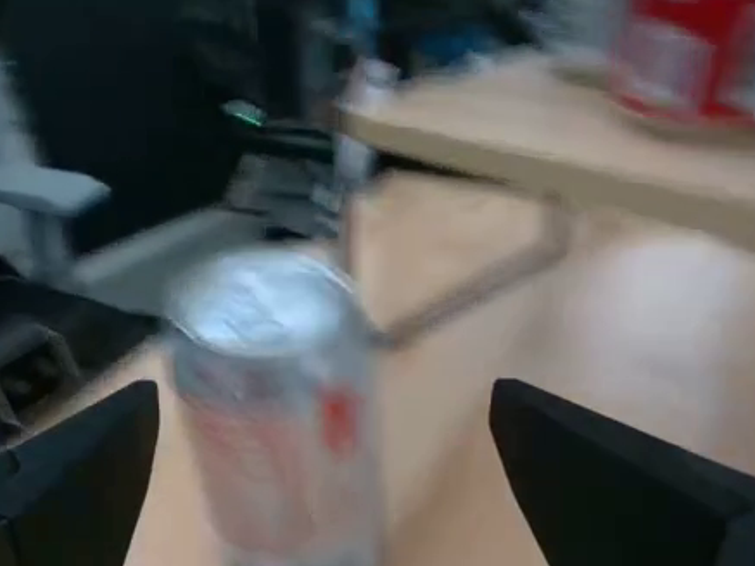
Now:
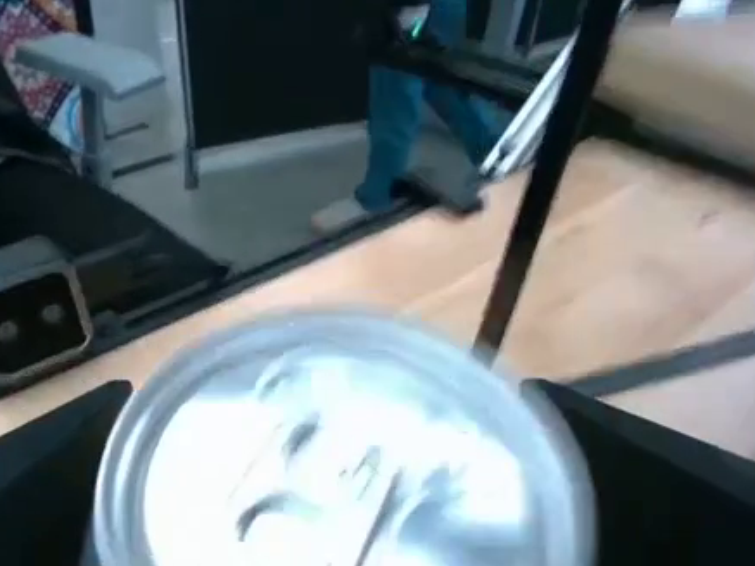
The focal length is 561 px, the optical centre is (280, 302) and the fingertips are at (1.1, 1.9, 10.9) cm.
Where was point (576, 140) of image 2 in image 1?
[374, 175]
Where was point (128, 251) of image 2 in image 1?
[90, 318]
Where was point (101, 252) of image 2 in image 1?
[71, 325]
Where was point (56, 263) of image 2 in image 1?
[48, 333]
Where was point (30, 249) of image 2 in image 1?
[23, 327]
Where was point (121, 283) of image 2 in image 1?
[90, 344]
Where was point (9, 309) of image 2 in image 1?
[18, 373]
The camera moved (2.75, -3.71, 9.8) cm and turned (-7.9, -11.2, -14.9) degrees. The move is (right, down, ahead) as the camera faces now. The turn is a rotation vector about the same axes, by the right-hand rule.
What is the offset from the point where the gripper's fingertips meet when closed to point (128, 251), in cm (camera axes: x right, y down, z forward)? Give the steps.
In image 1: (90, 318)
Lens distortion: small
With the camera's turn undone = (90, 318) rotated by (7.9, 11.2, 14.9) degrees = (216, 208)
Shift in x = 216 - 128 = 88 px
Pixels from centre = 216 - 280 = -64 px
Depth = (focal length · move right - pixels from centre · move ahead) / shift = (561 · 2.75 - (-64) · 9.8) / 88 = (1542.75 - (-627.2)) / 88 = 2169.95 / 88 = 24.7 cm
Right of the camera = (x - centre x) · depth / focal length = (128 - 280) · 24.7 / 561 = -6.7 cm
Down from the camera = (y - centre y) · depth / focal length = (251 - 302) · 24.7 / 561 = -2.2 cm
From the fingertips = (right, down, depth) - fingertips = (-6.7, -2.2, 24.7) - (1.1, 1.9, 10.9) = (-7.8, -4.1, 13.8) cm
Between the fingers? no
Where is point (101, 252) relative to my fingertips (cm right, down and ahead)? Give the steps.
In image 1: (71, 325)
Lens distortion: small
With the camera's turn undone = (71, 325) rotated by (7.9, 11.2, 14.9) degrees = (197, 210)
Shift in x = 197 - 101 = 96 px
Pixels from centre = 197 - 280 = -83 px
Depth = (focal length · move right - pixels from centre · move ahead) / shift = (561 · 2.75 - (-83) · 9.8) / 96 = (1542.75 - (-813.4)) / 96 = 2356.15 / 96 = 24.5 cm
Right of the camera = (x - centre x) · depth / focal length = (101 - 280) · 24.5 / 561 = -7.8 cm
Down from the camera = (y - centre y) · depth / focal length = (252 - 302) · 24.5 / 561 = -2.2 cm
From the fingertips = (right, down, depth) - fingertips = (-7.8, -2.2, 24.5) - (1.1, 1.9, 10.9) = (-8.9, -4.1, 13.6) cm
Between the fingers? no
